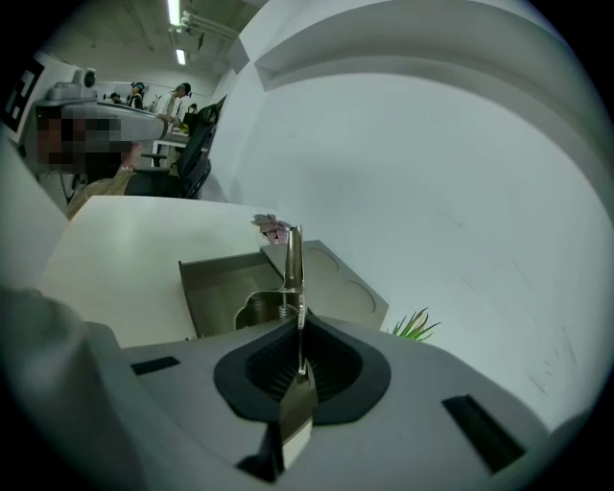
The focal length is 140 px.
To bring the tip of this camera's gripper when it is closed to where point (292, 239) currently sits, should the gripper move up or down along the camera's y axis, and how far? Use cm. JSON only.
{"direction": "up", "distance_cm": 5.8}

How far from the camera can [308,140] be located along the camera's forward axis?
0.44 m

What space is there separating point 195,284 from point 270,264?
141 mm

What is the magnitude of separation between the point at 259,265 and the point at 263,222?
0.09 m

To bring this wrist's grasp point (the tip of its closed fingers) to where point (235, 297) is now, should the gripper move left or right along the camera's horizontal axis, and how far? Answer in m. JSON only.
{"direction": "left", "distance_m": 0.106}

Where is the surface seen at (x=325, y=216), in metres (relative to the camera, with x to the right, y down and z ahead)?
(0.055, -0.080, 0.404)

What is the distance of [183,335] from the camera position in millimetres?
127

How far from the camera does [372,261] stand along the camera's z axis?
0.32 metres

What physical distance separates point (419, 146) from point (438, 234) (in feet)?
0.62

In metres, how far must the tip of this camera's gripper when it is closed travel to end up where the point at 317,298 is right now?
0.12

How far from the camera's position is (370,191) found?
31.0 cm

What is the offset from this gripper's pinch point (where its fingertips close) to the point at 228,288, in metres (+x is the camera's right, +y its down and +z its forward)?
(-0.120, 0.019, 0.109)

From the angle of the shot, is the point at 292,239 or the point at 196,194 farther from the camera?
the point at 196,194

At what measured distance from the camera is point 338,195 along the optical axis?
1.221ft

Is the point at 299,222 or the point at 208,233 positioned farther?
the point at 299,222

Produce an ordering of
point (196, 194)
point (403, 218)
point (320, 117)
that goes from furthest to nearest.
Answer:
point (196, 194)
point (320, 117)
point (403, 218)

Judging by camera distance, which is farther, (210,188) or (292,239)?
(210,188)

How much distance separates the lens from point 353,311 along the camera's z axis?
0.23 m

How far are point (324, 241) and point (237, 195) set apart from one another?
774 mm

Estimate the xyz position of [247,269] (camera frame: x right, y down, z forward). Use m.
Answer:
(-0.109, 0.048, 0.258)

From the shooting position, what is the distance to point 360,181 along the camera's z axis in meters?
0.33

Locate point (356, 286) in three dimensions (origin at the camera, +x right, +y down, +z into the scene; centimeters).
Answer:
(10.7, 9.0, 29.3)

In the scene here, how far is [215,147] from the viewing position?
794mm

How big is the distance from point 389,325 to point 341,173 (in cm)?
40.3

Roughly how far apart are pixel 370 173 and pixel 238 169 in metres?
0.94

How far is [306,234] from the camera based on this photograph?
45.9 centimetres

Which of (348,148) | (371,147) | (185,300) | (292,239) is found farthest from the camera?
(348,148)
